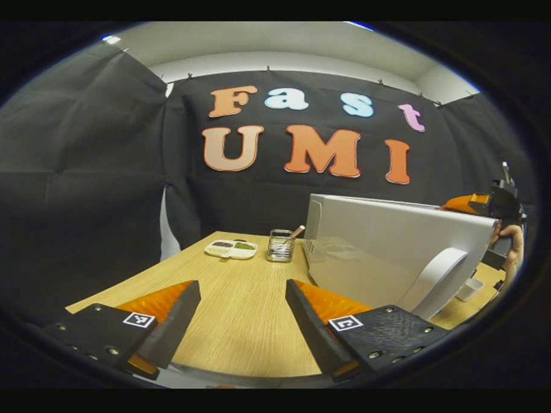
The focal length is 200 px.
**What is the depth value of the table at pixel column 229, row 301 in centimetres?**
33.1 centimetres.

**How far away from the viewer does the divided dish at pixel column 231, row 248 sit in centimetres?**
63.6 centimetres.

**Between point column 276, row 281 and point column 301, row 162, how much farther out is the latter in centimetres?**
47.7 centimetres.

**Distance of the divided dish at pixel column 231, row 248 relative to the table at pixel column 229, row 301 in centimetres?**
31.7 centimetres.

**Estimate how far from the lens point column 207, row 107 is. [centimetres]**
95.7 centimetres.

**Find the depth of point column 151, row 91. [centimetres]**
79.7 centimetres.

